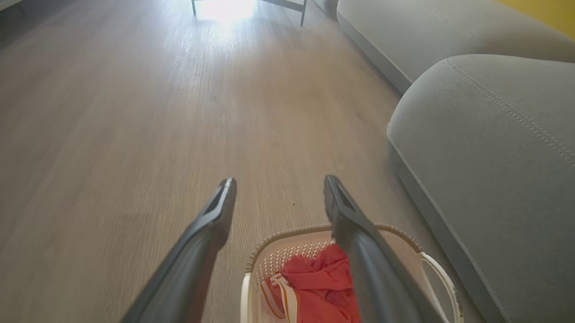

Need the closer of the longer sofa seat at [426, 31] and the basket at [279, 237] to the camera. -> The basket
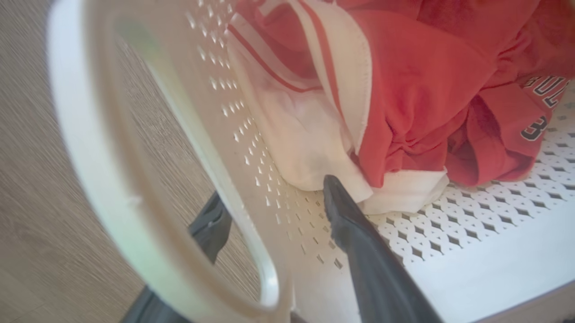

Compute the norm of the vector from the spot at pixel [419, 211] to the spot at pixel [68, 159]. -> 31.6 centimeters
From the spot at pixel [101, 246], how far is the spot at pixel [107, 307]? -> 9.7 centimeters
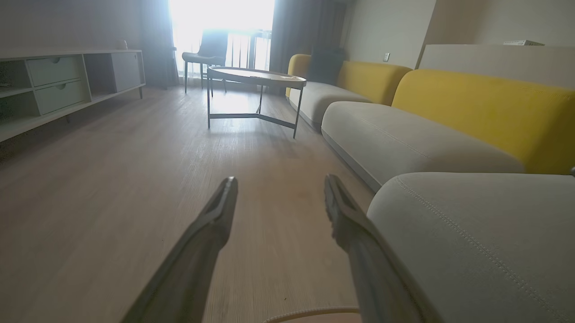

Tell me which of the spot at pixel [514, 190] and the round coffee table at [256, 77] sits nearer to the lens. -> The spot at pixel [514, 190]
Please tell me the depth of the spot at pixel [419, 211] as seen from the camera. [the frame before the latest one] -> 16.0 centimeters
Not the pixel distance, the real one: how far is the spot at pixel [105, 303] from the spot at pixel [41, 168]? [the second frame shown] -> 18.4 centimeters
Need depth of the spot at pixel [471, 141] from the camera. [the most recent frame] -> 100.1 centimeters
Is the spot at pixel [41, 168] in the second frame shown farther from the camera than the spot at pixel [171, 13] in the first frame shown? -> No
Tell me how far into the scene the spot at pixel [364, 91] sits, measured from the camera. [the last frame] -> 229.4 centimeters
